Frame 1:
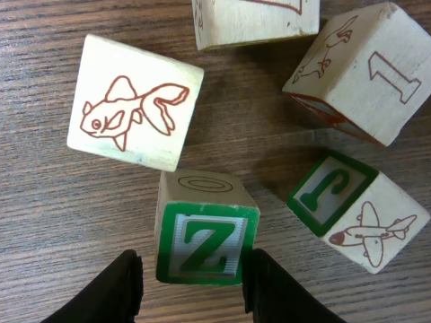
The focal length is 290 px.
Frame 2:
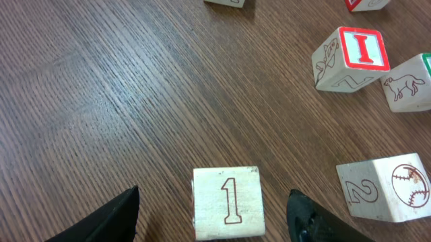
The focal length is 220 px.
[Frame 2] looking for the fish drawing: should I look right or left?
right
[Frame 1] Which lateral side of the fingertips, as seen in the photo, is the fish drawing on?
left
